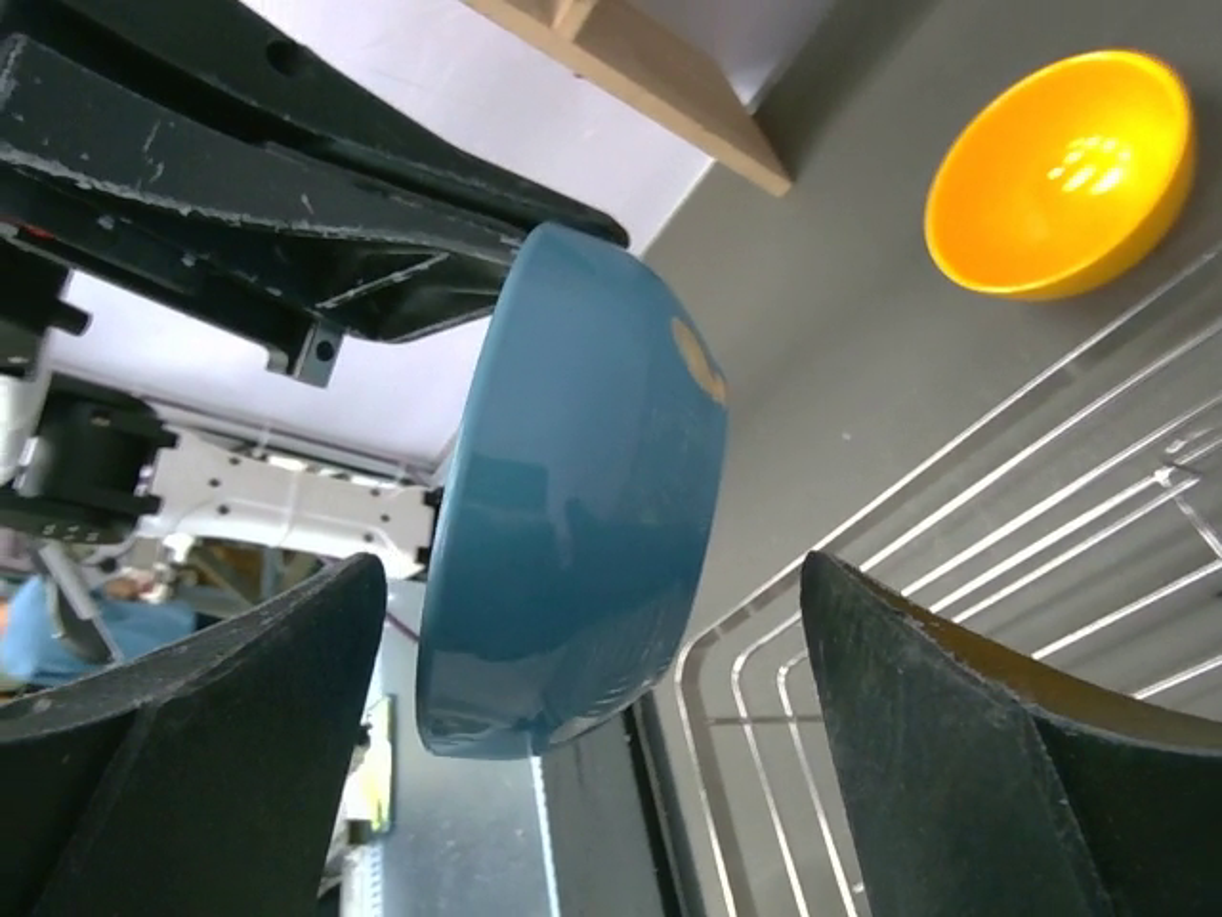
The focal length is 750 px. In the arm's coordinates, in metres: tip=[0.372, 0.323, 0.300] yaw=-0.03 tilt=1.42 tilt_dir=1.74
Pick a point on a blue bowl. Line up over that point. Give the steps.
Blue bowl: pixel (579, 501)
Where the gripper would land: (1133, 699)
Gap right in the image ≈ 0.025 m, ignoring height (the point only appears left of the landing spot because of the viewpoint)
Gap up in the image ≈ 0.000 m
Image right, in the arm's axes = (cos(yaw), sin(yaw)) = (cos(-0.03), sin(-0.03)) = (1.000, -0.030)
Image up, in the arm's axes = (-sin(yaw), cos(yaw)) = (0.030, 1.000)
Move = gap right · image right + gap up · image up = 0.025 · (1.000, -0.030) + 0.000 · (0.030, 1.000) = (0.025, -0.001) m
New position = tip + move = (0.372, 0.323) + (0.025, -0.001) = (0.397, 0.322) m
Distance to move = √(0.025² + (-0.001)²) = 0.025 m
Lined up before the move (within 0.02 m)? 0.025 ≥ 0.02, so no
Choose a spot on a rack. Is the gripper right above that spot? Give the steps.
Rack: pixel (1058, 526)
Where the gripper would land: (1133, 699)
Gap right in the image ≈ -0.010 m
Gap up in the image ≈ 0.080 m
Image right, in the arm's axes = (cos(yaw), sin(yaw)) = (cos(-0.03), sin(-0.03)) = (1.000, -0.030)
Image up, in the arm's axes = (-sin(yaw), cos(yaw)) = (0.030, 1.000)
Move = gap right · image right + gap up · image up = -0.010 · (1.000, -0.030) + 0.080 · (0.030, 1.000) = (-0.008, 0.080) m
New position = tip + move = (0.372, 0.323) + (-0.008, 0.080) = (0.364, 0.403) m
Distance to move = √((-0.008)² + 0.080²) = 0.080 m
Lined up (within 0.02 m)? 0.080 ≥ 0.02, so no
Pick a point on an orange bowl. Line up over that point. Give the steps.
Orange bowl: pixel (1058, 190)
Where the gripper would land: (1133, 699)
Gap right in the image ≈ 0.040 m, ignoring height (the point only appears left of the landing spot because of the viewpoint)
Gap up in the image ≈ 0.235 m
Image right, in the arm's axes = (cos(yaw), sin(yaw)) = (cos(-0.03), sin(-0.03)) = (1.000, -0.030)
Image up, in the arm's axes = (-sin(yaw), cos(yaw)) = (0.030, 1.000)
Move = gap right · image right + gap up · image up = 0.040 · (1.000, -0.030) + 0.235 · (0.030, 1.000) = (0.047, 0.234) m
New position = tip + move = (0.372, 0.323) + (0.047, 0.234) = (0.419, 0.557) m
Distance to move = √(0.047² + 0.234²) = 0.239 m
Lined up before the move (within 0.02 m)? 0.239 ≥ 0.02, so no
